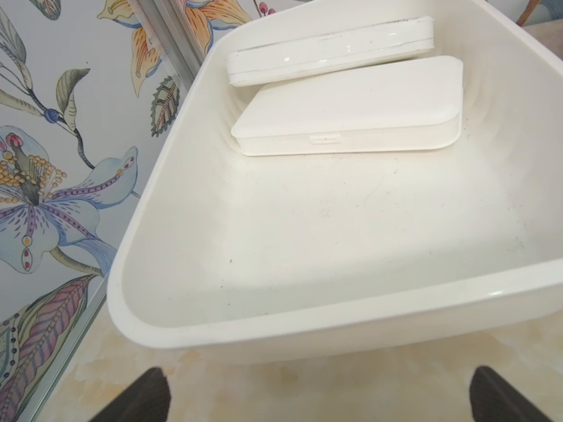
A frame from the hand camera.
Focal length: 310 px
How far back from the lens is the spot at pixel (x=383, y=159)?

0.246 meters

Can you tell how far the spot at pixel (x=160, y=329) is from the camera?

0.132 meters

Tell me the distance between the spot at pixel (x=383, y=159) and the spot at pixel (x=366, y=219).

0.059 meters

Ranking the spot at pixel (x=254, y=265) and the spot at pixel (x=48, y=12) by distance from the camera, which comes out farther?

the spot at pixel (x=48, y=12)

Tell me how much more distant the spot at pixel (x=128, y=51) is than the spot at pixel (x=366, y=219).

0.188 meters

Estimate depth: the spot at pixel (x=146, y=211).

0.189 meters

